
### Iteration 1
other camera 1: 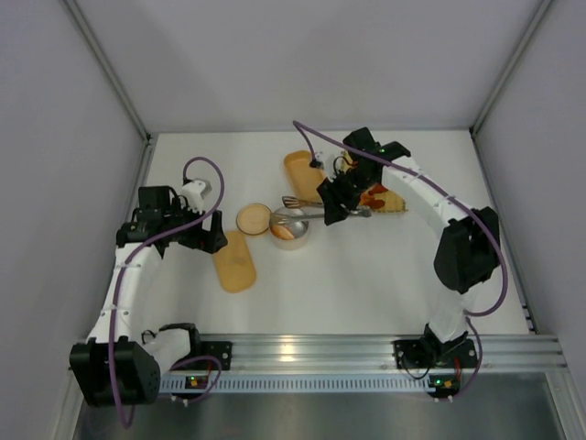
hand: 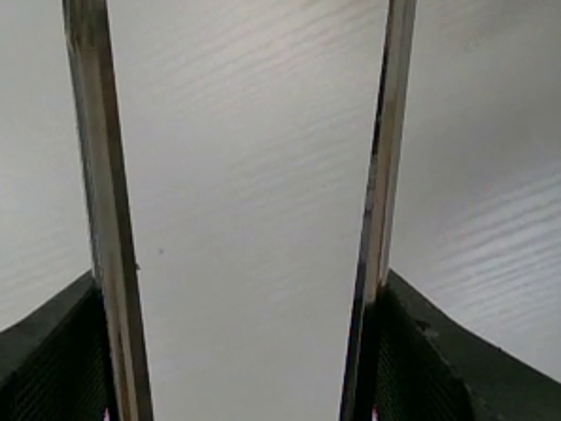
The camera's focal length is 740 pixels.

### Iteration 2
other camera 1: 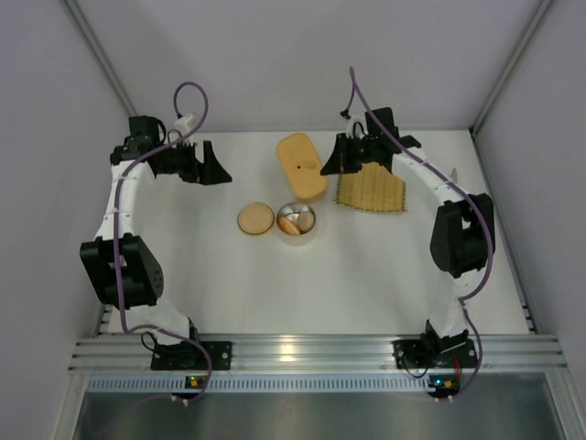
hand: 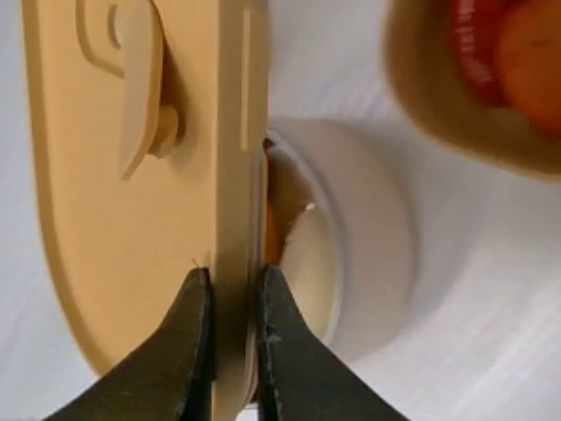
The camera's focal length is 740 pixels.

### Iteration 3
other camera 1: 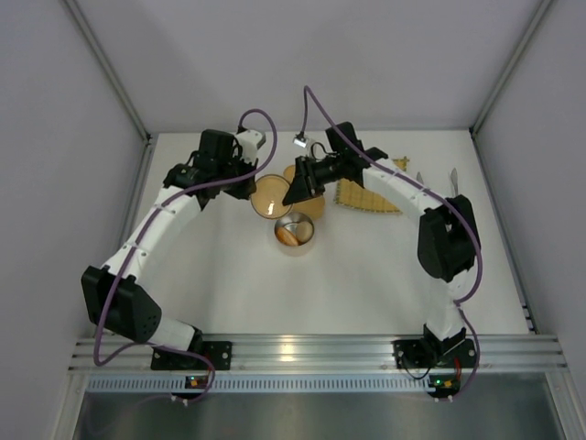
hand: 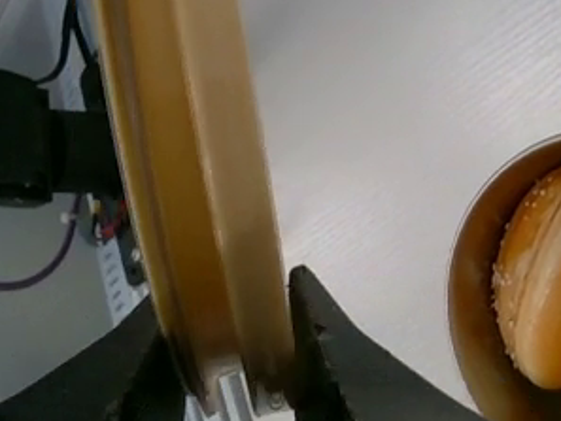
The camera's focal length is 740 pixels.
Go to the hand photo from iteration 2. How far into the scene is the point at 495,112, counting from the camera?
Approximately 26.9 cm.

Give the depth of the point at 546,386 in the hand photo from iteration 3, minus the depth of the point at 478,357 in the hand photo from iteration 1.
16.0 cm.

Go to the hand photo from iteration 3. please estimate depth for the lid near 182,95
Approximately 8.9 cm.

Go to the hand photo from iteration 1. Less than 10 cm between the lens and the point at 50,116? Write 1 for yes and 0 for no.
0

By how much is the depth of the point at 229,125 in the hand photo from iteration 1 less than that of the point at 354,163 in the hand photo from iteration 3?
9.8 cm.

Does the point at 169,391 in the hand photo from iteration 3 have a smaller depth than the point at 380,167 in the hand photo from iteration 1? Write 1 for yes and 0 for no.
1

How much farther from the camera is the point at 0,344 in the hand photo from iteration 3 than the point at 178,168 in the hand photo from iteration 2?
62.7 cm.

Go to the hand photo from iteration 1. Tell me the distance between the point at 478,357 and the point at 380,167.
Approximately 17.9 cm.

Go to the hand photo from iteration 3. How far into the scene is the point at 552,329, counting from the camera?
Approximately 24.3 cm.

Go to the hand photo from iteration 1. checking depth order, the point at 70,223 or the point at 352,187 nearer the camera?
The point at 352,187.

